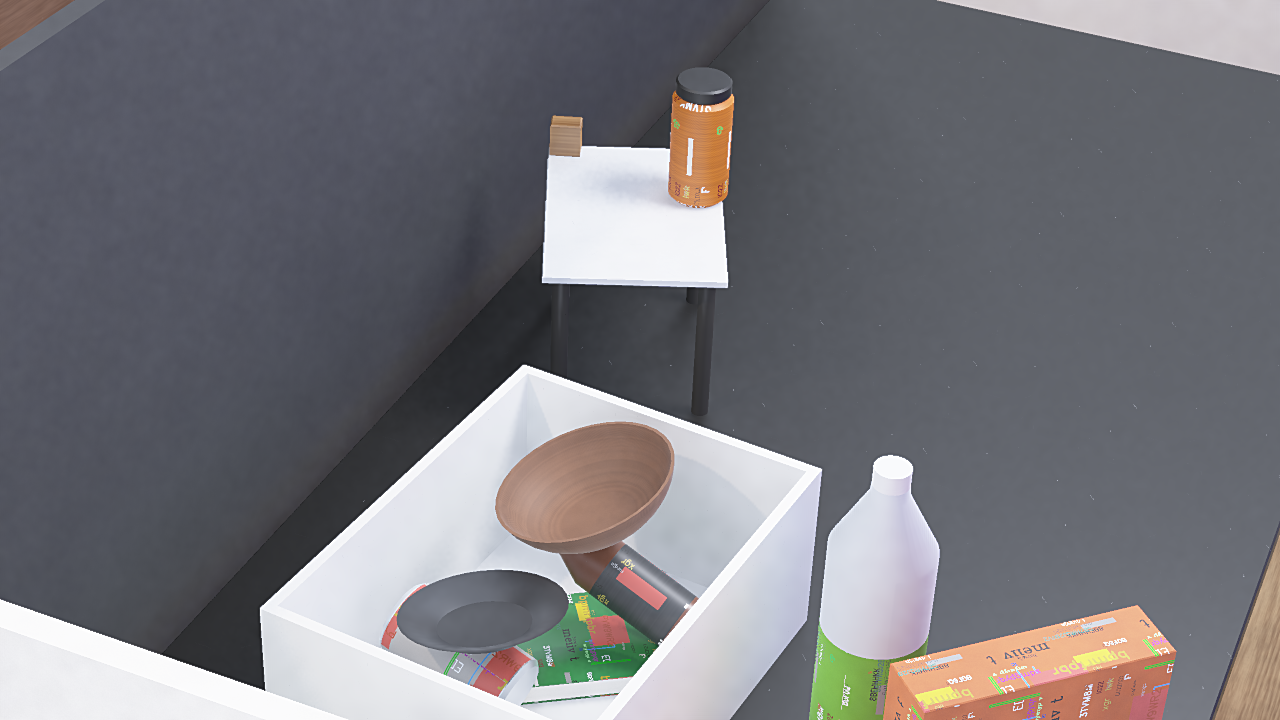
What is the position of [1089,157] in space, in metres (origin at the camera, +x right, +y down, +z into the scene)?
(0.543, -0.244, 2.879)

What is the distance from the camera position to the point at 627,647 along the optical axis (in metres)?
2.076

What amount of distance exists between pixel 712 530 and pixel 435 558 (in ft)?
0.817

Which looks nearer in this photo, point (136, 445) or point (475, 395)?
point (136, 445)

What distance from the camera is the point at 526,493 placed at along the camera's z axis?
2070 millimetres

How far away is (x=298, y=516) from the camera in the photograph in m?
2.246

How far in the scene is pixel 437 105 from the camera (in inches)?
94.77

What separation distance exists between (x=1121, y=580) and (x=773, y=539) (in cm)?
40.4

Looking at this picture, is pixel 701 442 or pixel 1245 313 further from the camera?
pixel 1245 313

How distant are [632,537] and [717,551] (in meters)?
0.089

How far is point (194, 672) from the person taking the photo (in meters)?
1.355

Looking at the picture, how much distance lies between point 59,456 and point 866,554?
649 mm

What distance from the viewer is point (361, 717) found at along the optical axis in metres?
1.879

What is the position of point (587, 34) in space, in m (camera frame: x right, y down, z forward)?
(-0.060, -0.373, 2.734)

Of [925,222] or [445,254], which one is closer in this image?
[445,254]

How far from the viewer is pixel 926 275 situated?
8.670 feet

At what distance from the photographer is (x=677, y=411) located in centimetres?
241.0
